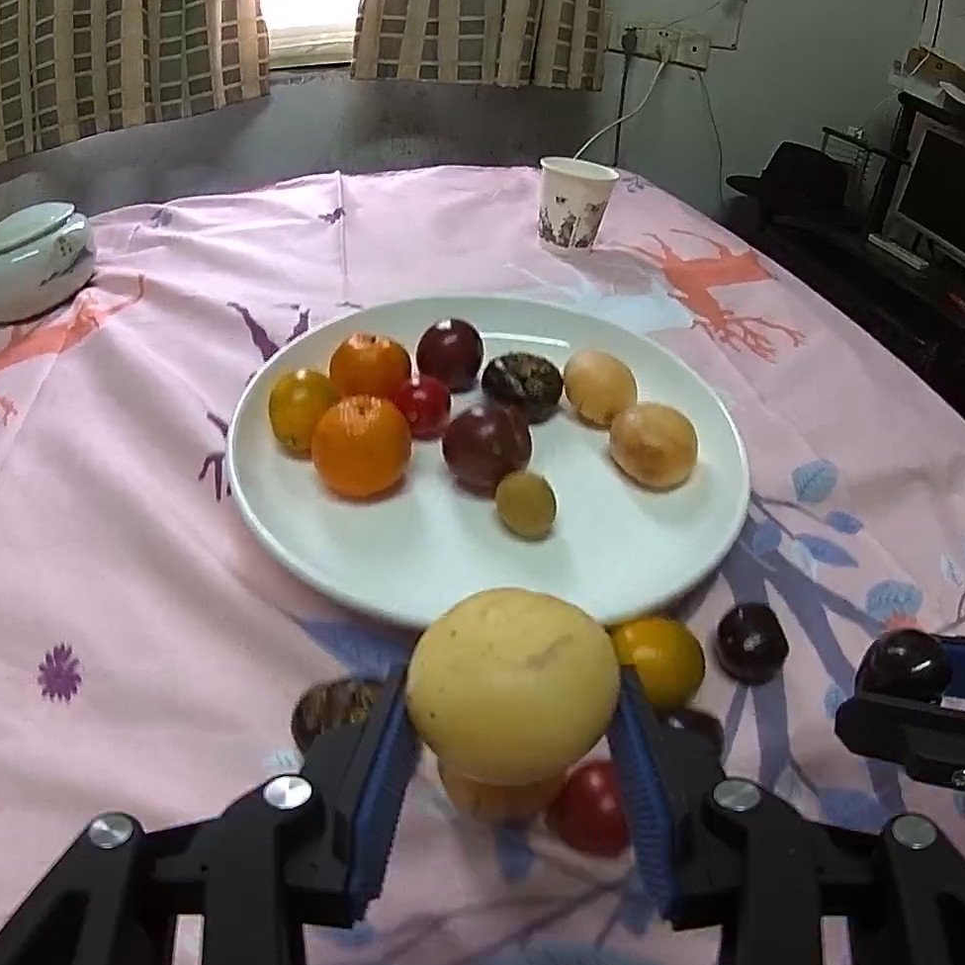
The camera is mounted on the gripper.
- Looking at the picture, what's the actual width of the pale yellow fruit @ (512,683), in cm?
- approx. 3.7 cm
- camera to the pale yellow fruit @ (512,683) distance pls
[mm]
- approx. 97 mm
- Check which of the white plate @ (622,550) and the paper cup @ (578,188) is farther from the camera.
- the paper cup
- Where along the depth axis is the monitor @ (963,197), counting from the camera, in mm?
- approx. 1001 mm
